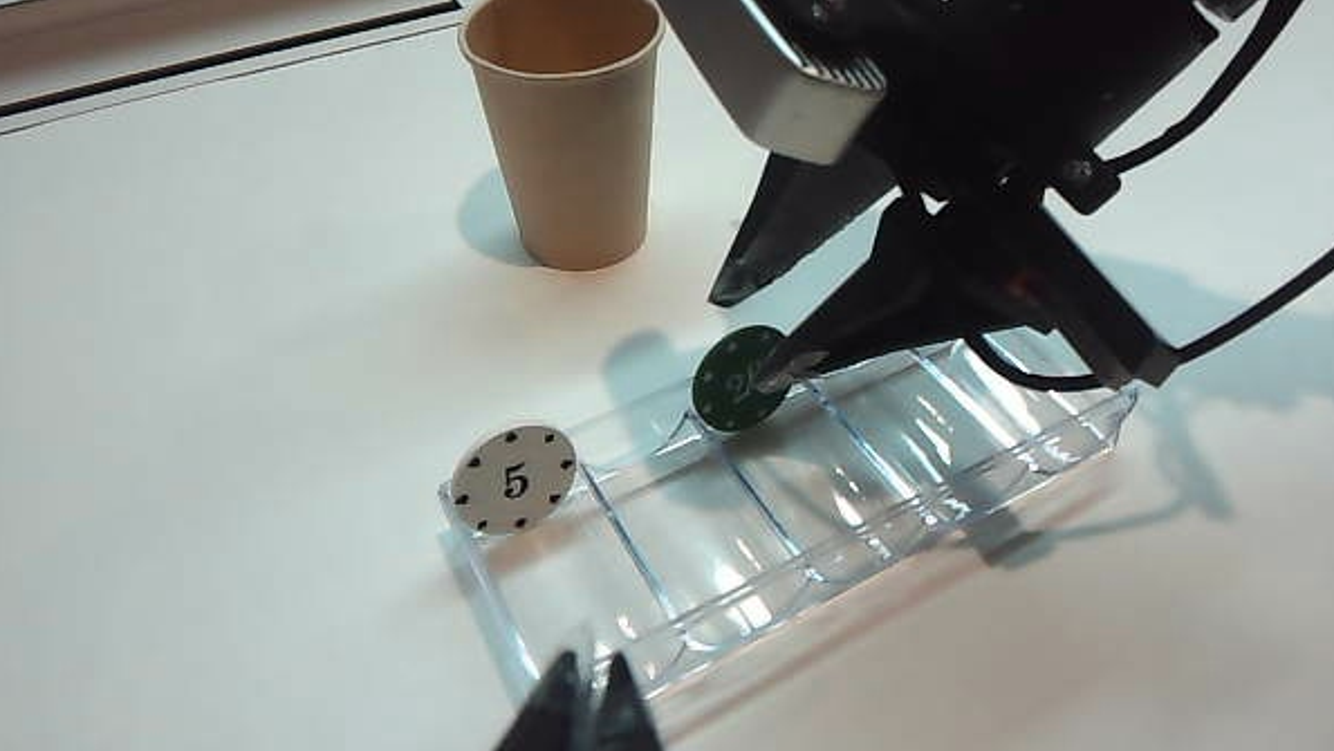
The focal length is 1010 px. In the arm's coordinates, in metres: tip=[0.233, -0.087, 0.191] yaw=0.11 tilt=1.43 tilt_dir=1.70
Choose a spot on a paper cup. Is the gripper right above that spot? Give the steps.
Paper cup: at (563, 117)
Spot straight below the gripper: below the picture
Error right in the picture ≈ -0.043 m
Error up in the picture ≈ 0.260 m
Picture right, in the arm's axes = (cos(yaw), sin(yaw)) = (cos(0.11), sin(0.11)) = (0.994, 0.110)
Picture up, in the arm's axes = (-sin(yaw), cos(yaw)) = (-0.110, 0.994)
Move = error right × picture right + error up × picture up = -0.043 × (0.994, 0.110) + 0.260 × (-0.110, 0.994) = (-0.071, 0.254) m
Target = tip + move = (0.233, -0.087) + (-0.071, 0.254) = (0.162, 0.167) m
Distance to move = √((-0.071)² + 0.254²) = 0.264 m
Lined up (within 0.02 m)? 0.264 ≥ 0.02, so no
